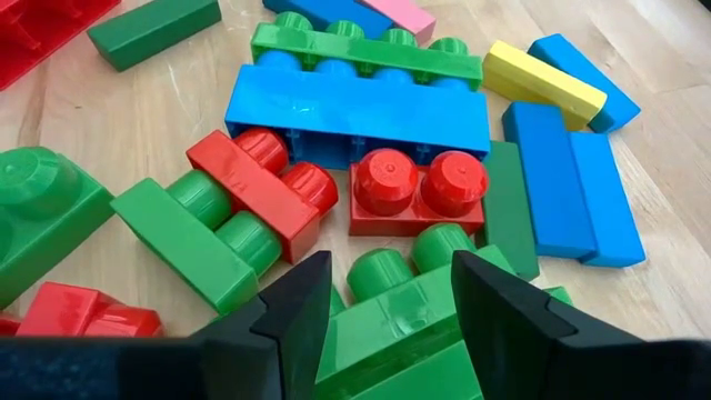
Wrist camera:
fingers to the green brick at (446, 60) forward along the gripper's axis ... 11.7 cm
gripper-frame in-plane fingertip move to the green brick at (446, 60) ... Right 3.7 cm, up 5.9 cm
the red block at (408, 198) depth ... 15.8 cm
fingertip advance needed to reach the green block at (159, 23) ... 14.2 cm
